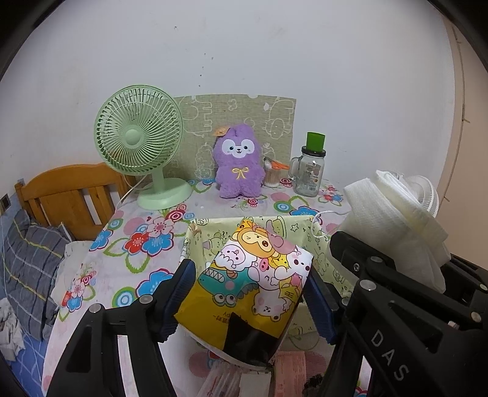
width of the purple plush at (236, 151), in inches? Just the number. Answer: 4.7
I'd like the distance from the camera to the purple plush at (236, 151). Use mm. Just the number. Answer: 495
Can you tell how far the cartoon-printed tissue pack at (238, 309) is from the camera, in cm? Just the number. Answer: 7.4
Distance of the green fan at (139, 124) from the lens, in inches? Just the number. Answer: 12.1
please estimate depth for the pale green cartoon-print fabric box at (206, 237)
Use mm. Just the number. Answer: 284
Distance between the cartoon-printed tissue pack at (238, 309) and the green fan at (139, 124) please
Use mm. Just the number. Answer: 387
